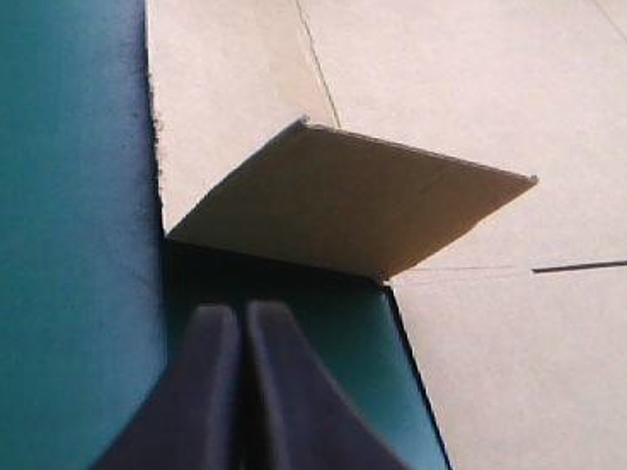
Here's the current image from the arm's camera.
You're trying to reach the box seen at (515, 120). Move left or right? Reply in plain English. Relative to my fingers, the box seen at (515, 120) is on my right.
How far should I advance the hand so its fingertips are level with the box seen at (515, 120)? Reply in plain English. Looking down the gripper's axis, the fingertips are behind the box seen at (515, 120) by 11.4 inches.
